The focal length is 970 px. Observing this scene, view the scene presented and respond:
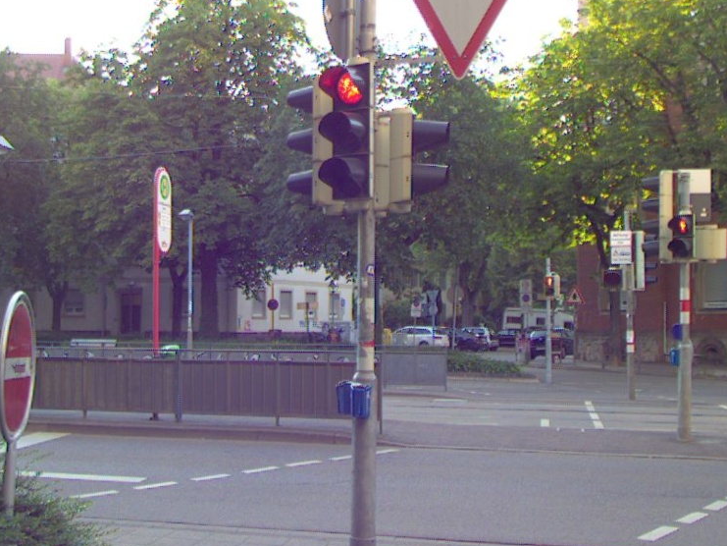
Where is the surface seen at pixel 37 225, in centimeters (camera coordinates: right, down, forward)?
(-1386, -197, 3980)

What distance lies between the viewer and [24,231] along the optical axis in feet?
131

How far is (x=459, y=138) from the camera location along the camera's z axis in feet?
97.5

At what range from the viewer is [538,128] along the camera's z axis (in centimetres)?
4143

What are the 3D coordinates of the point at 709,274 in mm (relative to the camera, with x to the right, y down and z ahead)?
(13486, 100, 39998)

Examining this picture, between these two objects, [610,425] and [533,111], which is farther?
[533,111]

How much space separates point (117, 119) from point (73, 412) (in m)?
21.9

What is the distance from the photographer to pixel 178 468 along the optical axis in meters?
9.67

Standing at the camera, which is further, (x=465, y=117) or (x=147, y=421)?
(x=465, y=117)

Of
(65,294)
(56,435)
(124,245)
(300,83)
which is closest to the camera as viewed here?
(300,83)

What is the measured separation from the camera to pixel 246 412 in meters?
13.7

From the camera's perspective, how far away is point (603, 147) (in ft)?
111

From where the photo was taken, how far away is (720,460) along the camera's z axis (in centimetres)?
1089

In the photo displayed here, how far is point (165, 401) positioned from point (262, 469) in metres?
3.87

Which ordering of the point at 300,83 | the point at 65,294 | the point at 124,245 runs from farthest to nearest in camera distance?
1. the point at 65,294
2. the point at 124,245
3. the point at 300,83

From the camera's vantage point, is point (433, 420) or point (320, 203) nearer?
point (320, 203)

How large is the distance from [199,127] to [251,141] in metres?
3.92

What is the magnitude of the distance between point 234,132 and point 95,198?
578cm

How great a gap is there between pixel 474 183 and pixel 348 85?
2790 centimetres

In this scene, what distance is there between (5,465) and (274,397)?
4.21 m

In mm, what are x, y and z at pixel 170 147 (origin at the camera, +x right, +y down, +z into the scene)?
(-7068, -4380, 34626)

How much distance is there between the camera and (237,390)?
12973 mm

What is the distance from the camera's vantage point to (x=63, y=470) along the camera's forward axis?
31.0 ft
